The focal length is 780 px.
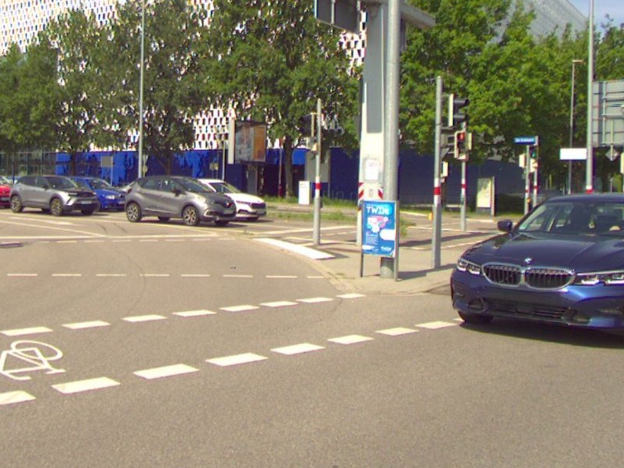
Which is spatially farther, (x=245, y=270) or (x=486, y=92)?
(x=486, y=92)

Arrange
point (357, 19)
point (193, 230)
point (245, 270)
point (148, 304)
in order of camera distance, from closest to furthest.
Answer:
point (148, 304) → point (245, 270) → point (357, 19) → point (193, 230)

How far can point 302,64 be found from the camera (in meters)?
52.8

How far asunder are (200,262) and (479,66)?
1561 inches

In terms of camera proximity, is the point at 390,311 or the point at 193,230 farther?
the point at 193,230

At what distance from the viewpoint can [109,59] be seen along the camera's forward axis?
64.5 metres

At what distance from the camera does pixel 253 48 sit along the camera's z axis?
180 feet

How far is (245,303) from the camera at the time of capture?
971cm

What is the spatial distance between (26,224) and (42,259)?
1004 centimetres

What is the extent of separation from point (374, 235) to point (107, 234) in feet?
29.7

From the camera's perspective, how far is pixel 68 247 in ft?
54.5

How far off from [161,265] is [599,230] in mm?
7395

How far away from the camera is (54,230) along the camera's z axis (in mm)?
20981

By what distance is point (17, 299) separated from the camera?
30.6 ft

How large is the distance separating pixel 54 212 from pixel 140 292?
19.7 m

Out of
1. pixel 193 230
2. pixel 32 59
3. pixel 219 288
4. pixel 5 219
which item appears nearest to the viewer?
pixel 219 288

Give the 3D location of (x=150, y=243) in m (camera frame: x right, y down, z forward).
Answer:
(-3.74, 0.24, 17.82)

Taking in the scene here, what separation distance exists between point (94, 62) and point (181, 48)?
12016 millimetres

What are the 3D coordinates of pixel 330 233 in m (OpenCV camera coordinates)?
(0.47, -0.03, 23.34)

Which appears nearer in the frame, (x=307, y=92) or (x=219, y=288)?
(x=219, y=288)

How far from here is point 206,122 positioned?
256 ft

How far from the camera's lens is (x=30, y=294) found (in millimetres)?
9633

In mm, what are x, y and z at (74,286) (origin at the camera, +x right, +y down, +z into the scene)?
(-3326, 736, 10650)
